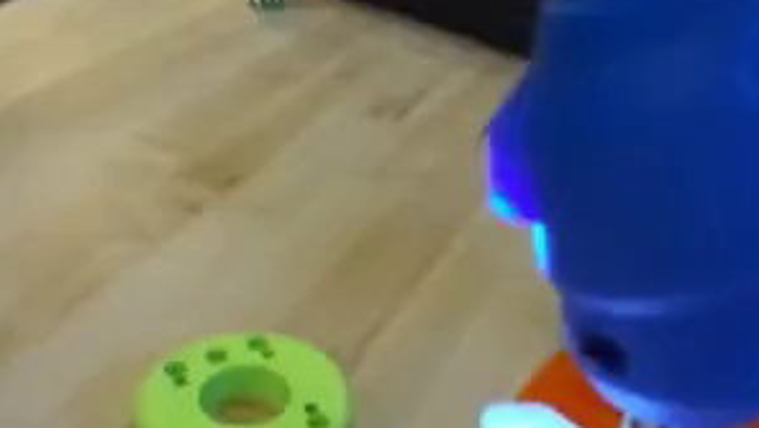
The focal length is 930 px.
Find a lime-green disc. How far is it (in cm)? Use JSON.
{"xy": [239, 403], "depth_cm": 40.9}
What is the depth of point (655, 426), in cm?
13.6
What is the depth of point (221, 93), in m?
0.674
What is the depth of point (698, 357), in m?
0.105
